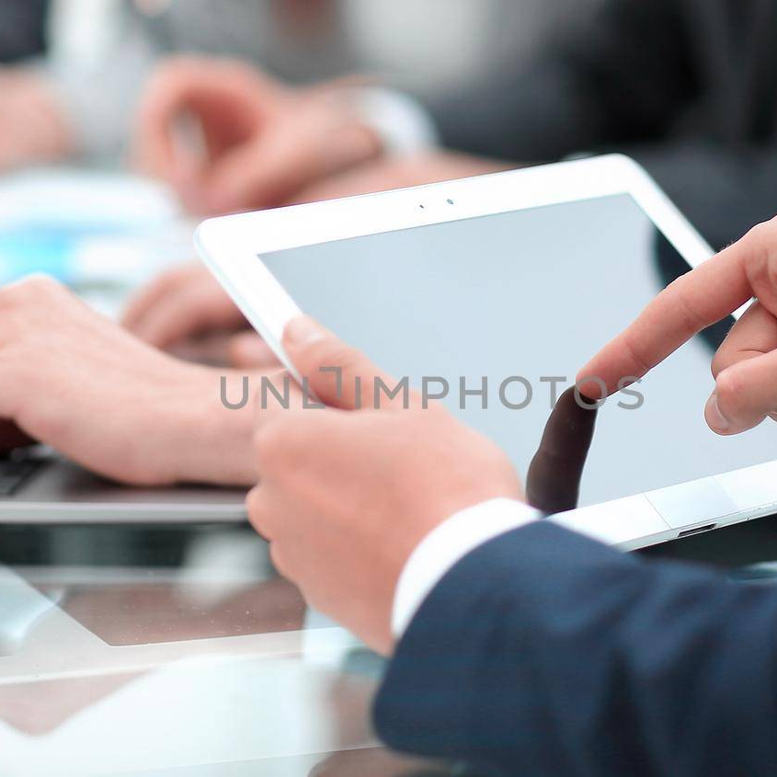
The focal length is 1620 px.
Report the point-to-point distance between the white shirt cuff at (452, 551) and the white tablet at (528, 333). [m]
0.173
